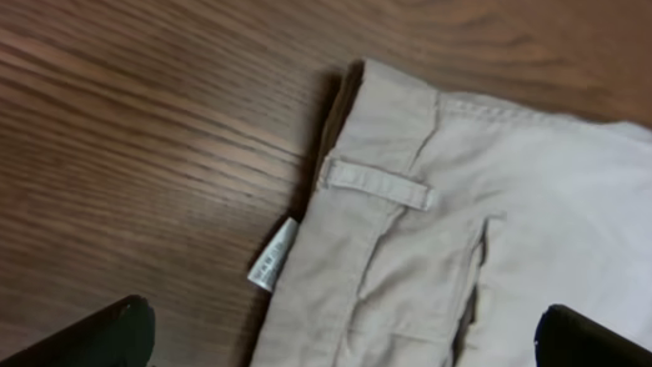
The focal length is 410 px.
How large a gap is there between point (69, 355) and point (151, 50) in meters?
0.15

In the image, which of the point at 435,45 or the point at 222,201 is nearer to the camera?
the point at 222,201

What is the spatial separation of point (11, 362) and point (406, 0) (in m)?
0.23

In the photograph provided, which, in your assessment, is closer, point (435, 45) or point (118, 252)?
point (118, 252)

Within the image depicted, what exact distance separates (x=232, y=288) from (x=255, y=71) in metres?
0.11

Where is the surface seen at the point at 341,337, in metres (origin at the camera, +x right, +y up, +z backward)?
(0.008, -0.074, -0.196)

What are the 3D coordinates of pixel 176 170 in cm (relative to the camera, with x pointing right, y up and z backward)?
(-7.0, 0.6, -19.4)

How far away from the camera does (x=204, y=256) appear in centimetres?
19.9

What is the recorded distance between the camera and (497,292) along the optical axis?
0.22 m

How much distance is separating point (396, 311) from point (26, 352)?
161mm

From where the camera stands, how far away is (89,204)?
18.4 cm

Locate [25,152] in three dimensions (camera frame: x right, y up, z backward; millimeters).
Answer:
(-126, 13, -176)

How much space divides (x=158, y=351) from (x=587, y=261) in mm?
246

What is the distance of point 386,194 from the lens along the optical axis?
19.0 cm

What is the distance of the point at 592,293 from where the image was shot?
24.6 centimetres

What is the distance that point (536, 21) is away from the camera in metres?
0.25

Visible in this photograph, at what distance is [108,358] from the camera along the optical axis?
0.08 meters

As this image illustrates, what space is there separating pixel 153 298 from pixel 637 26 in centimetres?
36.2

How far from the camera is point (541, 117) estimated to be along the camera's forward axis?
0.20 metres

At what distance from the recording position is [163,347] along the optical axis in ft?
0.64

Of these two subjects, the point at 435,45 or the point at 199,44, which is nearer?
the point at 199,44
